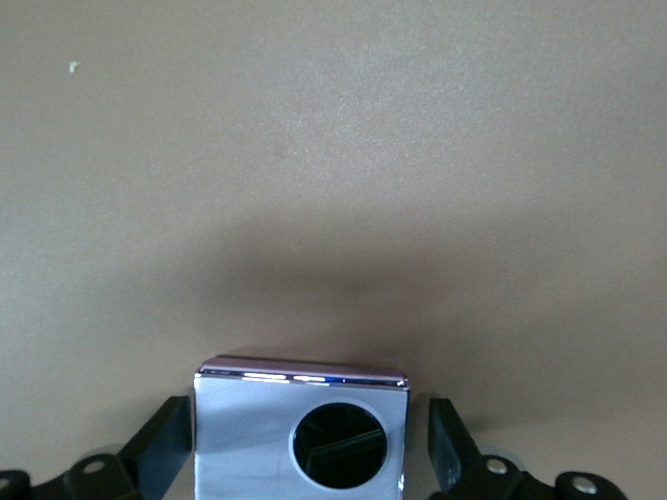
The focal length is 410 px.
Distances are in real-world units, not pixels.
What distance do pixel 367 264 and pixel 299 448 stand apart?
0.217ft

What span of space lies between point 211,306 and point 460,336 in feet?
0.30

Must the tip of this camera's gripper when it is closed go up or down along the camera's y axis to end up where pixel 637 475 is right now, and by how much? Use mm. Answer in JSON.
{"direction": "down", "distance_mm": 21}

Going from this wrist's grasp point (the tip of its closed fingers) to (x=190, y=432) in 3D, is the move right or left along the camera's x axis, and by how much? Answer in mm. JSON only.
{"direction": "left", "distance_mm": 44}

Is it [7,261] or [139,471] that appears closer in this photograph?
[139,471]

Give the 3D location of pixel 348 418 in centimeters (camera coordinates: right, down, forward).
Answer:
(0.4, 5.4, 13.2)

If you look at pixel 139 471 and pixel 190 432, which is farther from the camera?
pixel 190 432

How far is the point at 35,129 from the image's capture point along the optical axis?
143 mm

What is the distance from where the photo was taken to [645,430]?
5.84 inches

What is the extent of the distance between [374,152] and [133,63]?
89 millimetres

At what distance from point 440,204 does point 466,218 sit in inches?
0.41

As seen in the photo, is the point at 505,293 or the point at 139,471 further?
the point at 505,293

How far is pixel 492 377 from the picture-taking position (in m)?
0.15

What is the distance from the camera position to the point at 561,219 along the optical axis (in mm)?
140

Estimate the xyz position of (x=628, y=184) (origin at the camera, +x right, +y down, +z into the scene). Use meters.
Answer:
(0.100, -0.024, 0.137)

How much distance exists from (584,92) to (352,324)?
11.2cm

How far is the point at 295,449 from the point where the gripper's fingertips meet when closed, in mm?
31

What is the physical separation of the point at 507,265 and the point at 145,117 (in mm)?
138

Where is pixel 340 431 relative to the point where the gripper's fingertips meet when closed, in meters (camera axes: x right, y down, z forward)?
(0.011, -0.004, -0.032)

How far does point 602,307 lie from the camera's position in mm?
143

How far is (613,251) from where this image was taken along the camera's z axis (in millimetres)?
140

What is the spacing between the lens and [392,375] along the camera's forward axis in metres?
0.14

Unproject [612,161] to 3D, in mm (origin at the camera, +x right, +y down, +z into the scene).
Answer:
(94, -32, 136)

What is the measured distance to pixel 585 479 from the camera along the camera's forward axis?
9.6cm

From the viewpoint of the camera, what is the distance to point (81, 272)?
0.15 m
